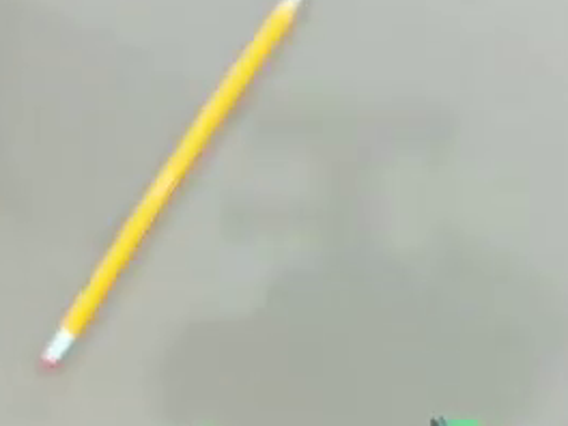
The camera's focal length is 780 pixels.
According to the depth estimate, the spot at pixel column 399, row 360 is 300 millimetres from the camera.
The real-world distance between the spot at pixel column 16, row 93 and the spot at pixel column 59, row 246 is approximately 64 millimetres.
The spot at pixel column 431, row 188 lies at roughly 298 millimetres from the camera.
